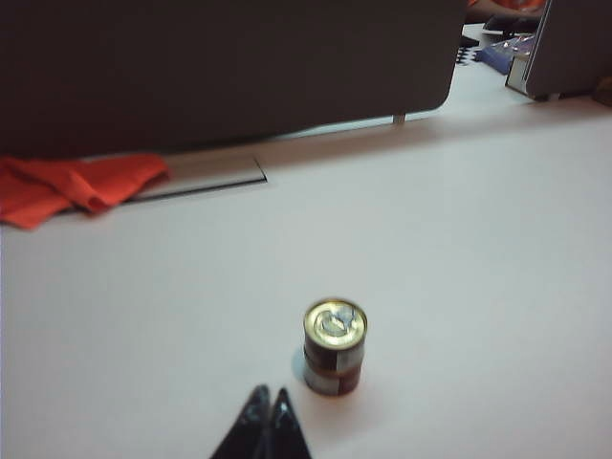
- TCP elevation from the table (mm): 270
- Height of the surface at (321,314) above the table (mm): 71
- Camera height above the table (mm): 358
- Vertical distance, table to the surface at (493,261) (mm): 0
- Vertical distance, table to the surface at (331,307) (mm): 71
